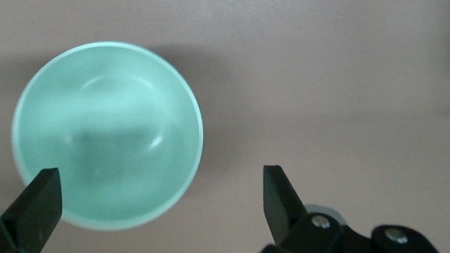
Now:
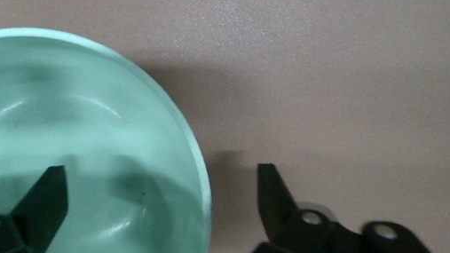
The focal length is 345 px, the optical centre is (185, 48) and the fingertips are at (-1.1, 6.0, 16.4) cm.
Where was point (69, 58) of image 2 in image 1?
[124, 56]
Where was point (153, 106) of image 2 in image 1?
[169, 78]
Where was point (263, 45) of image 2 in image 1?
[232, 38]
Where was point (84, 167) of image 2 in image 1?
[131, 117]
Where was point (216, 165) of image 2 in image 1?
[209, 113]
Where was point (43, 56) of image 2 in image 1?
[108, 55]
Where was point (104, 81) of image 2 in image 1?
[142, 67]
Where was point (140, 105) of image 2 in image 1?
[162, 80]
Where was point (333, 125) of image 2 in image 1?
[280, 86]
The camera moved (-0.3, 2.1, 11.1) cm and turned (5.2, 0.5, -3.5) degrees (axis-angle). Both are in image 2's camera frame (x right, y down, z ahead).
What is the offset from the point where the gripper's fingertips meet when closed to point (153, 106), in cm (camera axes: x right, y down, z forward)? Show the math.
In image 1: (169, 78)
Lens distortion: small, but the shift is too small to rely on once the turn is undone
Estimated depth: about 15.9 cm
Right of the camera = (x - centre x) * depth / focal length = (153 - 185) * 15.9 / 345 = -1.5 cm
Down from the camera = (y - centre y) * depth / focal length = (106 - 48) * 15.9 / 345 = 2.7 cm
From the fingertips = (right, down, depth) - fingertips = (-1.5, 2.7, 15.9) - (-1.1, 6.0, 16.4) = (-0.4, -3.3, -0.5) cm
Would the fingertips close on that exact spot? no
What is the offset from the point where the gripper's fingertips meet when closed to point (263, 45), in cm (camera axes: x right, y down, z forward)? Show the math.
In image 1: (232, 38)
Lens distortion: small
Without the rotation = (232, 38) rotated by (-5.2, -0.5, 3.5) degrees = (229, 72)
Shift in x = 229 - 263 = -34 px
Pixels from centre = 229 - 185 = 44 px
Depth = (focal length * move right - pixels from centre * move ahead) / shift = (345 * (-0.3) - 44 * 11.1) / (-34) = (-103.5 - 488.4) / (-34) = -591.9 / (-34) = 17.4 cm
Right of the camera = (x - centre x) * depth / focal length = (263 - 185) * 17.4 / 345 = 3.9 cm
Down from the camera = (y - centre y) * depth / focal length = (45 - 48) * 17.4 / 345 = -0.2 cm
From the fingertips = (right, down, depth) - fingertips = (3.9, -0.2, 17.4) - (-1.1, 6.0, 16.4) = (5.0, -6.2, 1.0) cm
Would the fingertips close on that exact spot? no
